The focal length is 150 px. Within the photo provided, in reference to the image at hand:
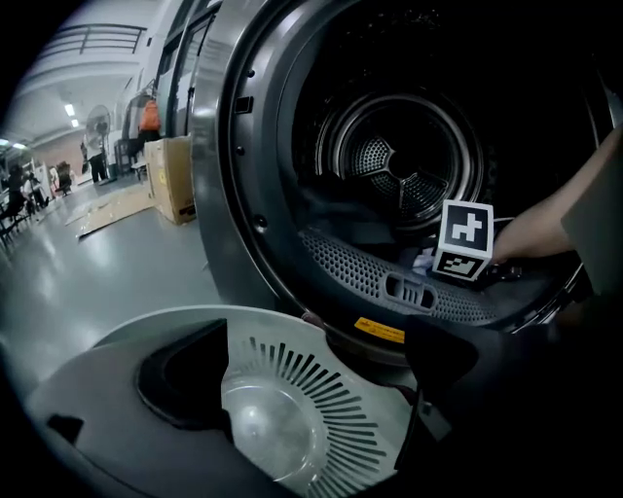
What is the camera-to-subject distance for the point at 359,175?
19.62 inches

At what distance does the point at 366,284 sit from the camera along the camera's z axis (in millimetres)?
169

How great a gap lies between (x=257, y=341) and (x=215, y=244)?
140 mm

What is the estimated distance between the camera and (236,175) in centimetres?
12.2

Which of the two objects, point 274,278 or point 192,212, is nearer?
point 274,278

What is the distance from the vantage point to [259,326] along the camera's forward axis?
0.146m

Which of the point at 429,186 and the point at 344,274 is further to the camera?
the point at 429,186

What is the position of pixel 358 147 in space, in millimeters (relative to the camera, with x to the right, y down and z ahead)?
(150, -357, 450)

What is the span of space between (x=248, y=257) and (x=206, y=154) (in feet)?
0.387

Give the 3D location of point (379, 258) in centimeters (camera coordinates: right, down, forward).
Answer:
(8.3, 1.3, 18.5)

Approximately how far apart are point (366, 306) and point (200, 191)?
0.785 ft

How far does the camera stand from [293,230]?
14.1 centimetres

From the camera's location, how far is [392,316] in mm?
154

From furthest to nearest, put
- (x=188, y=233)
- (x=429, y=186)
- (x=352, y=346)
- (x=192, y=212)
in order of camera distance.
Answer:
(x=192, y=212) > (x=188, y=233) > (x=429, y=186) > (x=352, y=346)

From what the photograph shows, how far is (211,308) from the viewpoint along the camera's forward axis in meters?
0.122

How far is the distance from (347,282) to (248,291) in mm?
134

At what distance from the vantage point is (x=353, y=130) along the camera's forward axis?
16.54 inches

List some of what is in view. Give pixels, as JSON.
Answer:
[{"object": "cardboard box", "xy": [171, 179]}]
